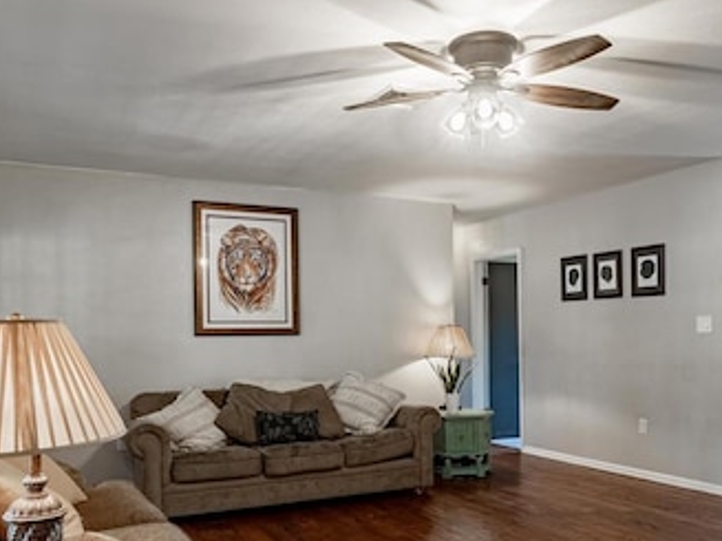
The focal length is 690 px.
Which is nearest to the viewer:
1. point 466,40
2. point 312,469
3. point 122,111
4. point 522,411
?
point 466,40

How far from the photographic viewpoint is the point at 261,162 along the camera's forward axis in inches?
194

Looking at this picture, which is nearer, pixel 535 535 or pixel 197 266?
pixel 535 535

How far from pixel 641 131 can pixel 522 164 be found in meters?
0.96

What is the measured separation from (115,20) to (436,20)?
48.7 inches

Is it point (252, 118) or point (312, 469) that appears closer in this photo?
point (252, 118)

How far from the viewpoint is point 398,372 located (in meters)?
6.09

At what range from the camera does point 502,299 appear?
7.79 m

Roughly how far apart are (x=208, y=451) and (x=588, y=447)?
10.9ft

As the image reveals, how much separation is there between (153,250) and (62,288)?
2.28 feet

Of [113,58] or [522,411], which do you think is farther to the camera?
[522,411]

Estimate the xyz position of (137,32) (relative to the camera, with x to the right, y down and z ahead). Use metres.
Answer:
(-0.89, -0.94, 2.87)

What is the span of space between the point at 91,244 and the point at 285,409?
1873 millimetres

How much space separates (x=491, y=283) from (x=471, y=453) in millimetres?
2676

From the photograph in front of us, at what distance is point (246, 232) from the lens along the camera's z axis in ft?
18.3

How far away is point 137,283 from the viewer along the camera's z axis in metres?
5.21

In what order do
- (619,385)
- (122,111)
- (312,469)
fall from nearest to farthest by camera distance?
(122,111), (312,469), (619,385)

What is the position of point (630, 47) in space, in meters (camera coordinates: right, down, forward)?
(1.15, -0.94, 3.03)

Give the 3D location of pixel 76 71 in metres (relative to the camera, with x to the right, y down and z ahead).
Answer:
(-1.31, -0.90, 3.29)

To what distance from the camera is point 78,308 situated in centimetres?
503

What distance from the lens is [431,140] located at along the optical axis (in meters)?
4.40

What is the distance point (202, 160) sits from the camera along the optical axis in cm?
487

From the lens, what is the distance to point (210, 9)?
2.68m
